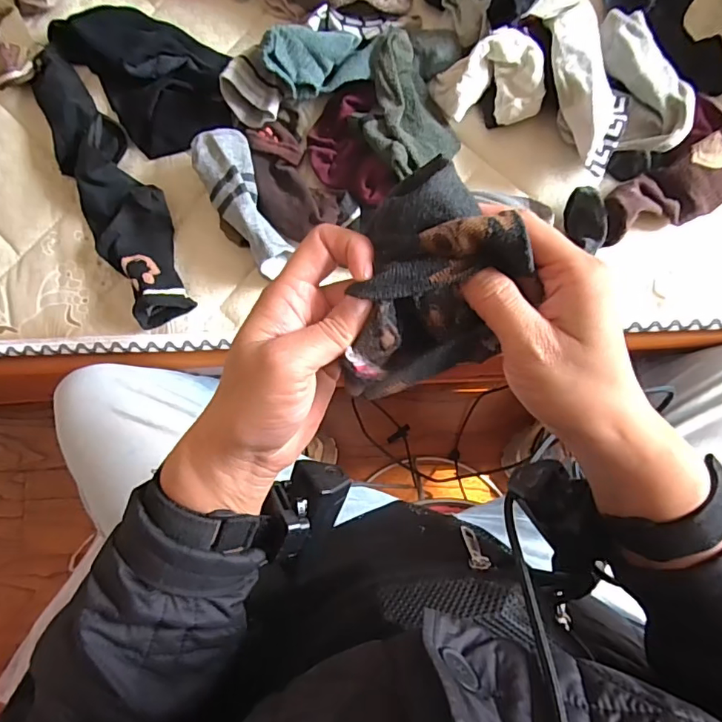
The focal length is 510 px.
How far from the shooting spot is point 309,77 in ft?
1.67

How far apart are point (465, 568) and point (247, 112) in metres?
0.49

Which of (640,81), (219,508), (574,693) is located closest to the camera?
(574,693)

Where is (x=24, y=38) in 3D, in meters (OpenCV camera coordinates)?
(-0.368, -0.353, 0.557)

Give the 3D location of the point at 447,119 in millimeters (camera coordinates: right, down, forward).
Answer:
(93, -261, 550)

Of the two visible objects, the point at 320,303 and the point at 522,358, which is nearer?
the point at 522,358

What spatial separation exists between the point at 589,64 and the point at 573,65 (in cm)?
1.5

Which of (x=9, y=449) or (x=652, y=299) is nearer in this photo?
(x=652, y=299)

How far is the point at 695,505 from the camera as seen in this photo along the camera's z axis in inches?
9.57

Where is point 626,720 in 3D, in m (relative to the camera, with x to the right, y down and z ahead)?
(0.109, 0.148, 0.209)

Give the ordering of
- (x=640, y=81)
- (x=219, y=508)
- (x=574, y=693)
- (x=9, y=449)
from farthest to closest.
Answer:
(x=9, y=449), (x=640, y=81), (x=219, y=508), (x=574, y=693)

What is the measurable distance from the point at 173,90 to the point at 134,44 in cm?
7.3

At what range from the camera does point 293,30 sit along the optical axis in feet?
1.59

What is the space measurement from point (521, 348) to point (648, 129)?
40.6 cm

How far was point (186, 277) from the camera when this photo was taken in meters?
0.56

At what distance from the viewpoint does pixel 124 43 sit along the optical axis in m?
0.54

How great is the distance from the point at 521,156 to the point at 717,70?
0.21 metres

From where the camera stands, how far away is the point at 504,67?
1.703ft

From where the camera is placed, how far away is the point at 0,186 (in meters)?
0.57

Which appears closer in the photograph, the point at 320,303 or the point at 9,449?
the point at 320,303

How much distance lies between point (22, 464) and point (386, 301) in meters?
1.08

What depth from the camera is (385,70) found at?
1.685ft

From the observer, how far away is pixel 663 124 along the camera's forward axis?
47.9 centimetres
